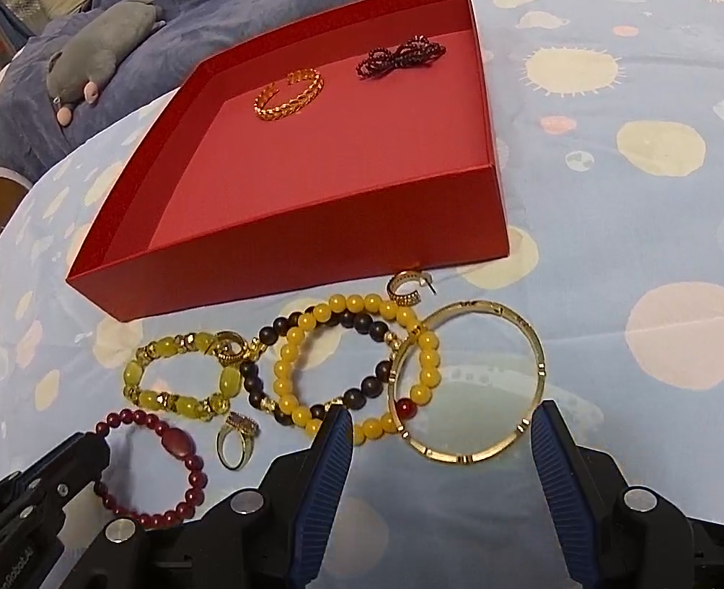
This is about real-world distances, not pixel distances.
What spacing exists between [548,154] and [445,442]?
0.146 metres

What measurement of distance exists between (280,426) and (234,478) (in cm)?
3.0

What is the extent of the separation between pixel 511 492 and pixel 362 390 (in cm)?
6.7

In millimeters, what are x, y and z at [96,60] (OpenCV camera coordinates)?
(-736, -610, 919)

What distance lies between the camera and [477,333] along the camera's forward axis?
0.164 m

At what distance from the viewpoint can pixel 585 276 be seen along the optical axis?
0.518 feet

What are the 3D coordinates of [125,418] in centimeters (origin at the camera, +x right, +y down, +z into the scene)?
(-12.7, 6.2, 20.7)

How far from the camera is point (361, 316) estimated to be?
0.183m

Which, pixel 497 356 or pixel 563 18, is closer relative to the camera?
pixel 497 356

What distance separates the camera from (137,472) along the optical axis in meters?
0.193

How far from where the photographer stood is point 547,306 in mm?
158

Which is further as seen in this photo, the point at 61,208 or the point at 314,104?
the point at 61,208

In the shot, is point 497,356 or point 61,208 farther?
point 61,208

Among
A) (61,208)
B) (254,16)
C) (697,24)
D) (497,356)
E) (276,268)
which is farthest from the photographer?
(254,16)

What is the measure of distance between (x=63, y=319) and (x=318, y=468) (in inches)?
12.35

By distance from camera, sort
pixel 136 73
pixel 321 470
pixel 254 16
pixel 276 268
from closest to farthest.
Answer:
pixel 321 470
pixel 276 268
pixel 254 16
pixel 136 73

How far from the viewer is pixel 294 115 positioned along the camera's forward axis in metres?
0.314

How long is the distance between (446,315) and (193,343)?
0.129 m

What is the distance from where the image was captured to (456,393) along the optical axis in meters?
0.154

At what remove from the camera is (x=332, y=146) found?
0.269 m

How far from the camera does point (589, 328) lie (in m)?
0.146

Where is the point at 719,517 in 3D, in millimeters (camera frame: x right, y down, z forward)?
(108, 70, 93)

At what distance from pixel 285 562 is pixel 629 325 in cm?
13.7
